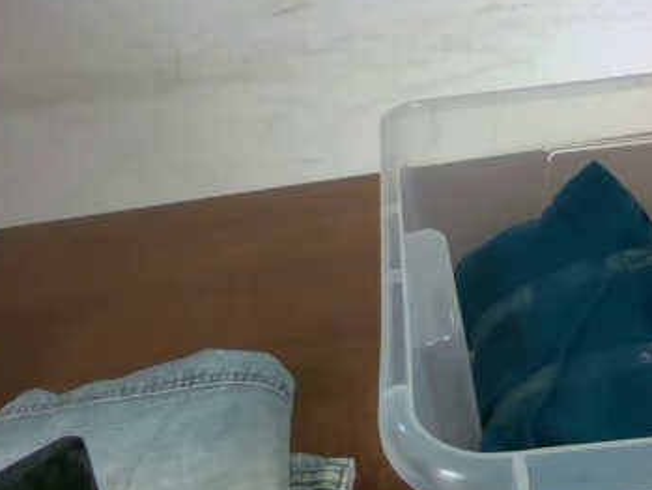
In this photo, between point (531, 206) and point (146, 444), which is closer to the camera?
point (146, 444)

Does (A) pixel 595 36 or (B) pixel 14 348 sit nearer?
(B) pixel 14 348

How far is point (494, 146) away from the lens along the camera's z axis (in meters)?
0.349

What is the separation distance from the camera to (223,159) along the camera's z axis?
2.034 ft

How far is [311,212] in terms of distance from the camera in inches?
22.47

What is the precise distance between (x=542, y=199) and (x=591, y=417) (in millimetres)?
173

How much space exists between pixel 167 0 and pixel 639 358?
0.490m

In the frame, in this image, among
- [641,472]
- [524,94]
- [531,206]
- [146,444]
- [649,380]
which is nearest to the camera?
[641,472]

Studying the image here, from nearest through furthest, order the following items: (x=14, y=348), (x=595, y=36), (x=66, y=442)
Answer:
(x=66, y=442) → (x=14, y=348) → (x=595, y=36)

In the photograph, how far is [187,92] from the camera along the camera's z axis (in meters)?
0.590

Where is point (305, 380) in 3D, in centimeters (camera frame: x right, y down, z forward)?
(-1.1, 8.3, 37.3)

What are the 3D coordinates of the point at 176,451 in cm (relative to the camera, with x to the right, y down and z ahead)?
(-6.7, 9.3, 28.1)

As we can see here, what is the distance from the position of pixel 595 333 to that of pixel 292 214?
357mm

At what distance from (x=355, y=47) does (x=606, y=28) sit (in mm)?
237

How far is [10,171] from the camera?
2.074 ft

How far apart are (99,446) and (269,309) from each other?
168mm

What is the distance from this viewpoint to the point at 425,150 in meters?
0.349

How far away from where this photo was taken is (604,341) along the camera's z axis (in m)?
0.253

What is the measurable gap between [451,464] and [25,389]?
364mm

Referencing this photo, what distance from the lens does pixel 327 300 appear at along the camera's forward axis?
44.3 cm

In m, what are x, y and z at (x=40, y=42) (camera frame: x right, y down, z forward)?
(-0.253, -0.181, 0.574)

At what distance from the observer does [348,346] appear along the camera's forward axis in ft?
1.287

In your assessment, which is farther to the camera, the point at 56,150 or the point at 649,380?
the point at 56,150
